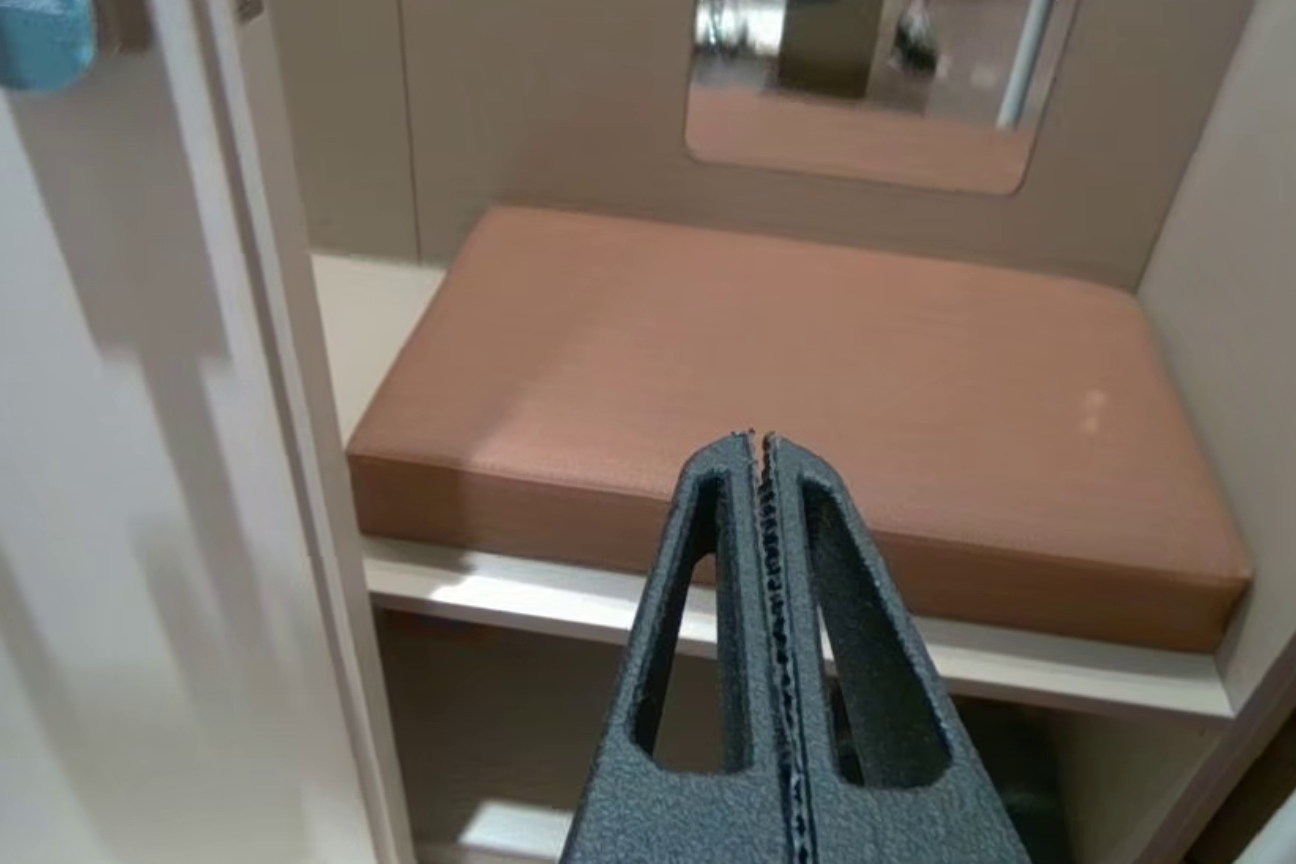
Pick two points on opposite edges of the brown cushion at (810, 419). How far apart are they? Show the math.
Physical size: about 68.6 cm
Opposite edges: (398, 360), (1212, 477)
Apparent size = sqrt((1212 - 398)^2 + (477 - 360)^2) = 822 px
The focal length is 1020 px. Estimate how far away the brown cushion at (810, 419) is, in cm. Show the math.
Depth = focal length * physical size / apparent size = 1020 * 68.6 / 822 = 85.1 cm
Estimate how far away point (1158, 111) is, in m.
0.973
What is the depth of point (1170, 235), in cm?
101.9
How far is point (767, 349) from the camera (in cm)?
92.6
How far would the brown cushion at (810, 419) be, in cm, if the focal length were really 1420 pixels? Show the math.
Depth = focal length * physical size / apparent size = 1420 * 68.6 / 822 = 118.5 cm
